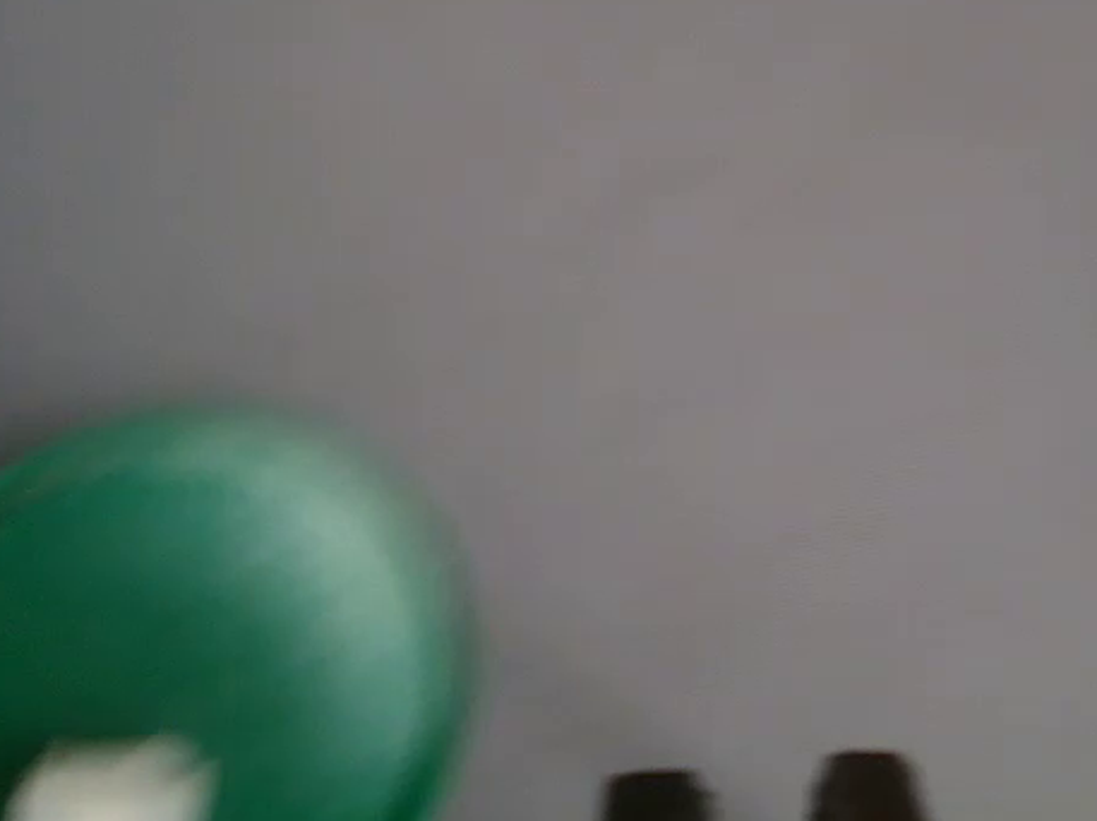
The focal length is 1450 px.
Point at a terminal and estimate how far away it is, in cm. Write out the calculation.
Location: (97, 814)
Edges: (8, 812), (205, 812)
Size in the image = 205 - 8 = 197 px
Real size ~ 2.9 cm
Distance from the camera = focal length * real size / size in the image = 1450 * 2.9 / 197 = 21.3 cm
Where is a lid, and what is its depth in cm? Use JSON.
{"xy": [219, 577], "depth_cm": 22.5}
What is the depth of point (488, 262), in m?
0.242
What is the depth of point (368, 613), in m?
0.232
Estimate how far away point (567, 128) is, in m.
0.245
